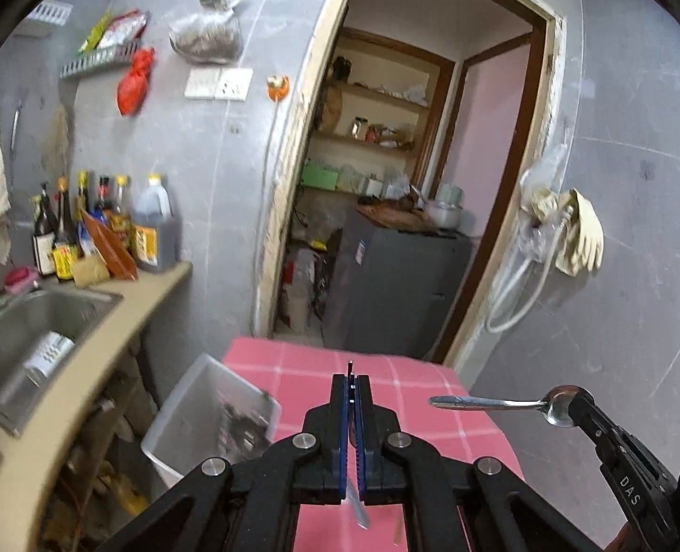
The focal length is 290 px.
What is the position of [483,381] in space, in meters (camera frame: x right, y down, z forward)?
(0.561, 0.402, 0.985)

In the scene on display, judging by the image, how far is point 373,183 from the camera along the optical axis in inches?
75.71

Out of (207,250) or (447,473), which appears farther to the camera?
(207,250)

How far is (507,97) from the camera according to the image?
1.060 m

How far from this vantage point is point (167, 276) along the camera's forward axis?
667 mm

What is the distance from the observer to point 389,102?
5.985ft

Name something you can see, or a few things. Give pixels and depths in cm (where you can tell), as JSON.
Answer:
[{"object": "fork", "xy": [350, 368]}, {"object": "pink checked tablecloth", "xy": [418, 429]}, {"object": "white perforated caddy", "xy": [202, 405], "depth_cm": 23.1}, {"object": "steel spoon", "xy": [496, 403]}]

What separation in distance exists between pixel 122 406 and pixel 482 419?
94.4 centimetres

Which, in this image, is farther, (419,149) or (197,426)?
(419,149)

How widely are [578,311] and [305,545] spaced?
850 millimetres

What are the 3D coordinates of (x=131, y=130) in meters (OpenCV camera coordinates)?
(-0.581, -0.430, 0.587)

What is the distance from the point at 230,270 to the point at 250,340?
319 mm

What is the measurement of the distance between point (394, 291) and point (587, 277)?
82.3 centimetres

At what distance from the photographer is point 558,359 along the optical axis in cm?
65.5

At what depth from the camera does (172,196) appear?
685mm

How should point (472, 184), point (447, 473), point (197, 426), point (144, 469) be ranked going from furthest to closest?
point (472, 184), point (144, 469), point (197, 426), point (447, 473)

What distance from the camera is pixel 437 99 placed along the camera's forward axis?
1.684m

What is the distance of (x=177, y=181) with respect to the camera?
2.202 feet
